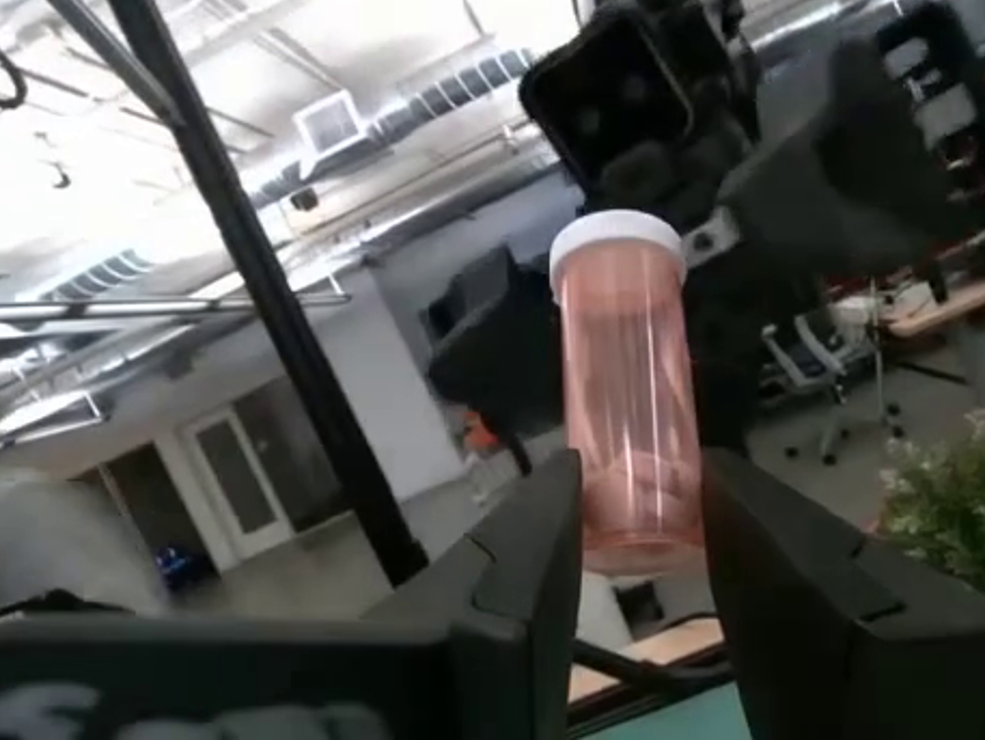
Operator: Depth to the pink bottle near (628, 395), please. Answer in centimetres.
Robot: 10.9
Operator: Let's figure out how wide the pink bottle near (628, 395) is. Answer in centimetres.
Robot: 2.1
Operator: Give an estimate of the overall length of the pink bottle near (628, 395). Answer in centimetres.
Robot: 6.4
